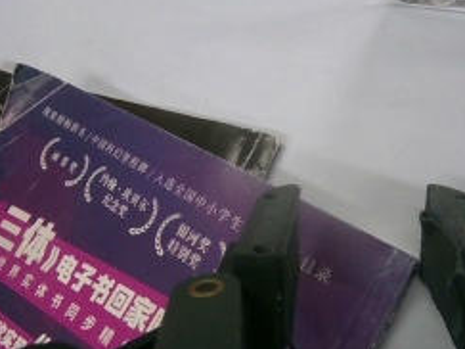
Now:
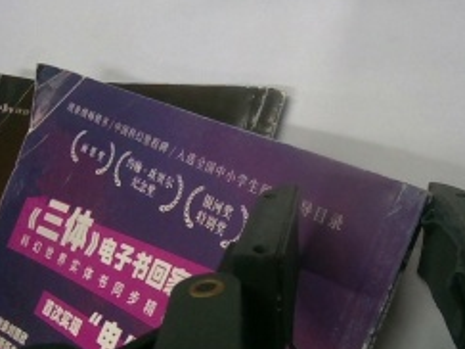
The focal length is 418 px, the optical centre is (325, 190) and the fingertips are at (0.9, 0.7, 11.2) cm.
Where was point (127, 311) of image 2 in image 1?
[79, 337]
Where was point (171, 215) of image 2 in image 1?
[141, 240]
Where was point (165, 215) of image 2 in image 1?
[134, 239]
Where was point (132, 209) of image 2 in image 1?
[100, 228]
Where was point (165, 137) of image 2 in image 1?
[145, 157]
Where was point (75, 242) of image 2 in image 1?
[32, 255]
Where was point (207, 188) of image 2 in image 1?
[184, 217]
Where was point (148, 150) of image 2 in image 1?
[125, 168]
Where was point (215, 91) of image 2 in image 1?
[206, 124]
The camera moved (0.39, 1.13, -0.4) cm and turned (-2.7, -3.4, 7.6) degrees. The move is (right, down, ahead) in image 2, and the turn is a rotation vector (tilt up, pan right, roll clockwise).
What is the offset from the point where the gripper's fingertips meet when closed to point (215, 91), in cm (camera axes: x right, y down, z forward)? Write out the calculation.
Match in image 1: (206, 124)
Lens distortion: small
Without the rotation = (206, 124) rotated by (2.7, 3.4, -7.6) degrees = (223, 120)
Disparity in y = 120 - 91 = 29 px
Pixels from centre = 120 - 190 = -70 px
Depth = (focal length * move down - pixels from centre * move ahead) / disparity = (418 * 1.13 - (-70) * (-0.4)) / 29 = (472.34 - 28) / 29 = 444.34 / 29 = 15.3 cm
Right of the camera = (x - centre x) * depth / focal length = (215 - 325) * 15.3 / 418 = -4.0 cm
Down from the camera = (y - centre y) * depth / focal length = (91 - 190) * 15.3 / 418 = -3.6 cm
Offset = (right, down, depth) - fingertips = (-4.0, -3.6, 15.3) - (0.9, 0.7, 11.2) = (-4.9, -4.3, 4.1) cm
Between the fingers? no
